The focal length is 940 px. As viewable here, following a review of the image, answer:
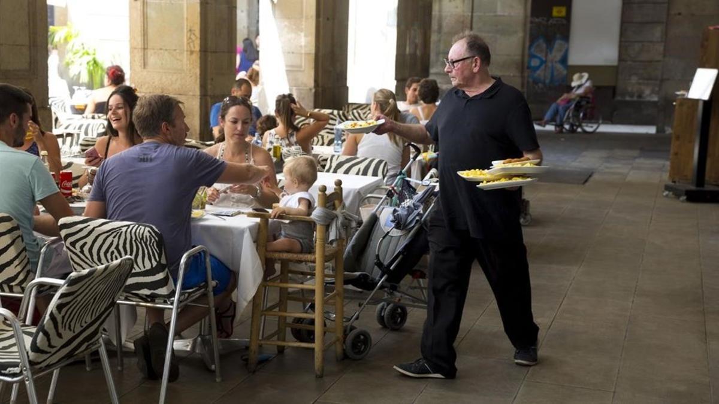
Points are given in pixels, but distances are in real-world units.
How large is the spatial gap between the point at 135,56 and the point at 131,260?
6.48m

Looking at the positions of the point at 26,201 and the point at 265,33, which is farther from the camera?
the point at 265,33

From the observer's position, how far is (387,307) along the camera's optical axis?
17.9ft

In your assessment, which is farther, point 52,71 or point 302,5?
point 52,71

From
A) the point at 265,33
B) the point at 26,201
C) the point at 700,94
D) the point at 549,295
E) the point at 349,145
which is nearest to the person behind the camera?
the point at 26,201

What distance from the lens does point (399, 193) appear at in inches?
217

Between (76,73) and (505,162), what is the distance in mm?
12008

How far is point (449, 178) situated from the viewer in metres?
4.61

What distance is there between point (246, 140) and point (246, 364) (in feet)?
4.91

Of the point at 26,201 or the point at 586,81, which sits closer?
the point at 26,201

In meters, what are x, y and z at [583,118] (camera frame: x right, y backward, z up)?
(5.35, -22.36, 2.00)

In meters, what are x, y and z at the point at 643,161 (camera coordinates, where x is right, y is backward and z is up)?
(4.62, -15.23, 0.65)

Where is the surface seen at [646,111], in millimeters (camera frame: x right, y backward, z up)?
(7198, -23531, 2272)

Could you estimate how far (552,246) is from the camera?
8117mm

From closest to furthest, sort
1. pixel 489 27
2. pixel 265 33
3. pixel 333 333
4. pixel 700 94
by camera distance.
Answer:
pixel 333 333
pixel 700 94
pixel 265 33
pixel 489 27

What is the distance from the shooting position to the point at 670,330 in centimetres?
567

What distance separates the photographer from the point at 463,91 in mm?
4637

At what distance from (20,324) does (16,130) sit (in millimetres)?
1026

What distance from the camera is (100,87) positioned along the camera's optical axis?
1506cm

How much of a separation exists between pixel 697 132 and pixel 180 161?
8108mm

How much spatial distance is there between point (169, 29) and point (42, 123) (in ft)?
7.96

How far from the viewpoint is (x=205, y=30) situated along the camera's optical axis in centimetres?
930

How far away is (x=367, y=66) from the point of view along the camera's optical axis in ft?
54.7
